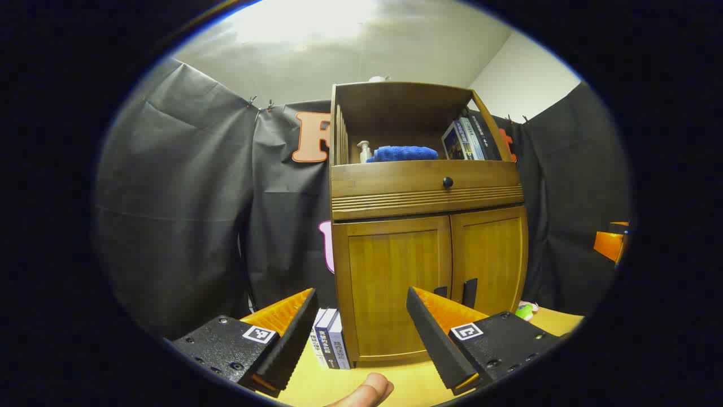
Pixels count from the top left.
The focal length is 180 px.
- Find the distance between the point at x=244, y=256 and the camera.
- 51.8 cm
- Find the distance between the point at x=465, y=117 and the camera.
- 54.4 cm
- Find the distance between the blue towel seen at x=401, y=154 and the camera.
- 42.5 cm
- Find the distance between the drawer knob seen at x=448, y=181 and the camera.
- 36.8 cm
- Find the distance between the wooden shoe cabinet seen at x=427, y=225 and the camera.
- 37.0 cm
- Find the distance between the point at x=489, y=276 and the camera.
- 34.7 cm
